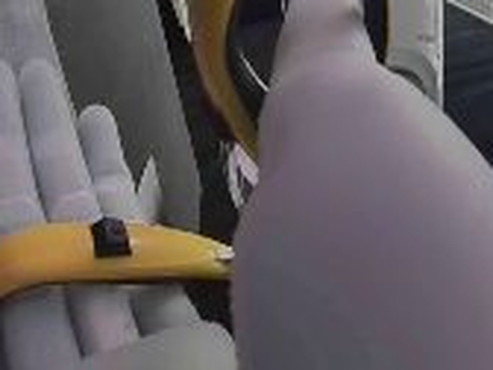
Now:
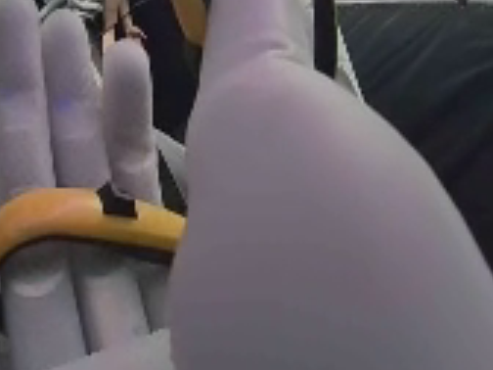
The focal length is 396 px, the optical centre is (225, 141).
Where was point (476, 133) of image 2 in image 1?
out of view
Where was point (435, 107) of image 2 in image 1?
[486, 138]
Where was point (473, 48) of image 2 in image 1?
out of view
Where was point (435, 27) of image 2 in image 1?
out of view
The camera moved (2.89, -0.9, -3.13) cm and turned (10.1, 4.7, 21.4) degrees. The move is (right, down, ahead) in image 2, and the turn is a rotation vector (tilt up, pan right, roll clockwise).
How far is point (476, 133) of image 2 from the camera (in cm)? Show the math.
In image 1: out of view, so can't triangulate
Depth by eye ≈ 126.3 cm
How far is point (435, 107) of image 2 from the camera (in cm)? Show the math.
In image 1: (486, 138)
Lens distortion: too large to triangulate
Depth by eye ≈ 150.2 cm
